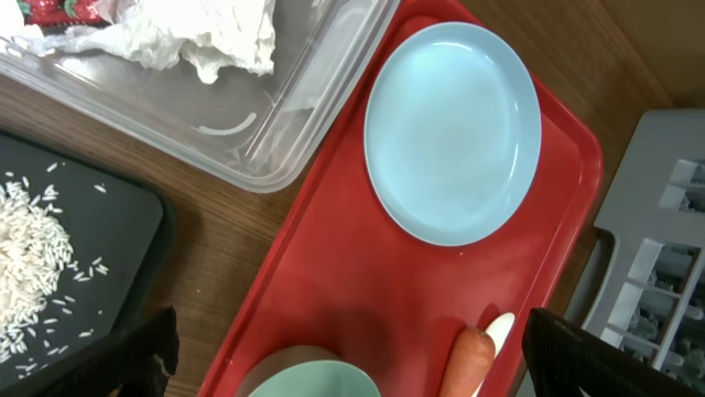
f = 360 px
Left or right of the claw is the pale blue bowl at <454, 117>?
Right

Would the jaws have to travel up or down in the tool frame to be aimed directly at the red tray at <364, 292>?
Down

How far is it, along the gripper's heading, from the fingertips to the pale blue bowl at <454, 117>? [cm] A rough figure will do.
Around 25 cm

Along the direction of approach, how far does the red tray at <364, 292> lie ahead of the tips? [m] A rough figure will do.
Around 0.17 m

